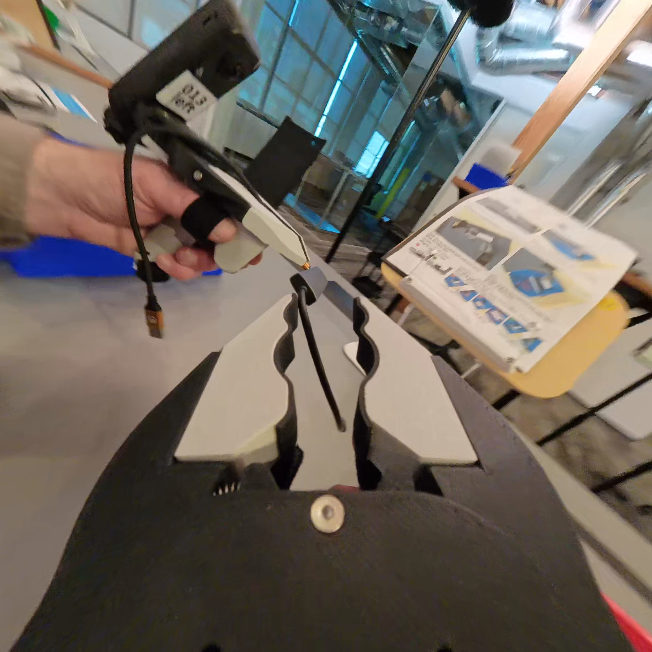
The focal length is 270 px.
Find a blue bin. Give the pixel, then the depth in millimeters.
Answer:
(63, 257), 324 millimeters

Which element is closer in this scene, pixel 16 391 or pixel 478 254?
pixel 16 391

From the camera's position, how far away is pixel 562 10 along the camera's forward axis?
6.923ft

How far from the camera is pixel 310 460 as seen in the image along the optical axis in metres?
0.32

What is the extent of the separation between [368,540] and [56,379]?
0.33 meters

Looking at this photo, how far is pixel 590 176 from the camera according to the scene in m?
3.33

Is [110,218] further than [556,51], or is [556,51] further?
[556,51]

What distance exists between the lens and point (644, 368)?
10.649 ft

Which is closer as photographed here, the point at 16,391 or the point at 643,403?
the point at 16,391

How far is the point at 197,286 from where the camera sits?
46.4cm

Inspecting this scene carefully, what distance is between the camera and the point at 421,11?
322.2cm

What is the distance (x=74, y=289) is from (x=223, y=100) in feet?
17.59

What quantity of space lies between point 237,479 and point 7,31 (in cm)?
160.6

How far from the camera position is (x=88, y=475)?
21.3 centimetres

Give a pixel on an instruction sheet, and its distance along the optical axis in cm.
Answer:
[511,282], 45.5 cm

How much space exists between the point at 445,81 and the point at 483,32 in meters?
1.57

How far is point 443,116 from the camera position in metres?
4.47

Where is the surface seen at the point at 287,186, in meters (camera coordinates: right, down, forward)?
(-0.171, -0.614, 1.203)

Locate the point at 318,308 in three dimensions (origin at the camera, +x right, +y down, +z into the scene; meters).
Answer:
(-0.017, -0.041, 0.622)
